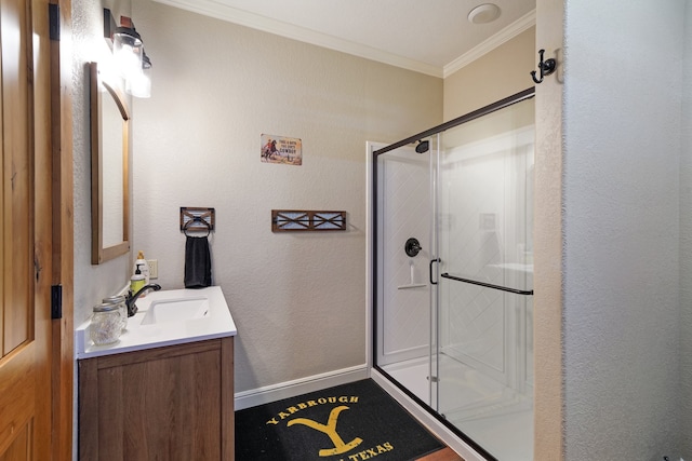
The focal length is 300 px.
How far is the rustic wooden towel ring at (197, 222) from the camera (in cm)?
195.3
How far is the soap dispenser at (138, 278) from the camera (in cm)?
160.6
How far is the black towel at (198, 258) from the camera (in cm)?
191.4
